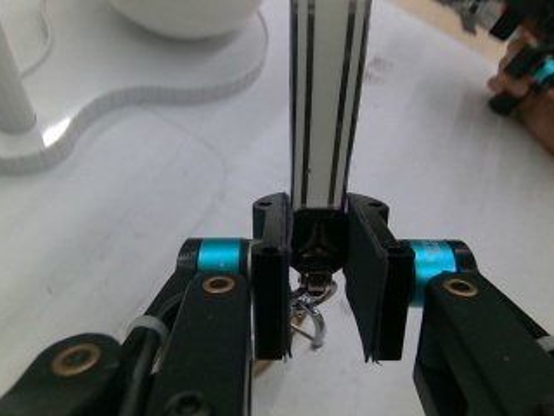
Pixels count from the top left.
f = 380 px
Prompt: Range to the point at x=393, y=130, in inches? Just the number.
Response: 12.6

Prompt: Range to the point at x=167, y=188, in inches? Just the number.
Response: 9.0

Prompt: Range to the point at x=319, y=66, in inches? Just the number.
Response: 3.1

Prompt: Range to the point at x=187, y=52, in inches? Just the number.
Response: 10.8

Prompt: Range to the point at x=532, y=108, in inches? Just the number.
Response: 14.5

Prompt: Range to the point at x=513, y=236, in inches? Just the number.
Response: 11.5

